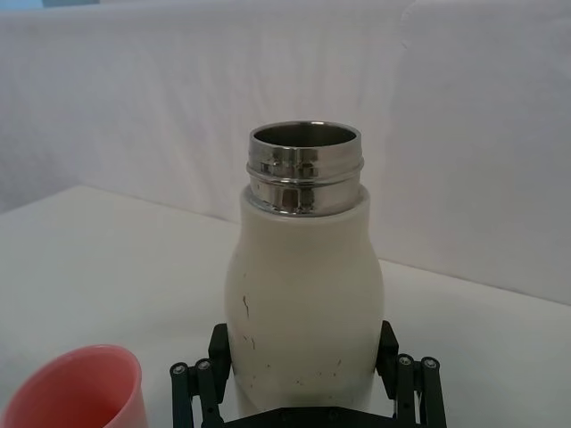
Let me know the depth of the surface at x=439, y=143. -> Approx. 35.2 cm
Depth reading at the surface at x=522, y=406? -> Approx. 26.7 cm
In this image, is the surface at x=332, y=366 over 7.8 cm away from the camera? -> Yes
distance from camera to the surface at x=334, y=50? -> Approx. 35.8 cm
Looking at this photo, would you say the surface at x=447, y=242 is nearer to the camera than the surface at x=103, y=19? -> Yes
What depth does the camera see the surface at x=111, y=292 at? -> Approx. 40.2 cm
The surface at x=447, y=242 is how far from the surface at x=334, y=50? -> Approx. 24.3 cm
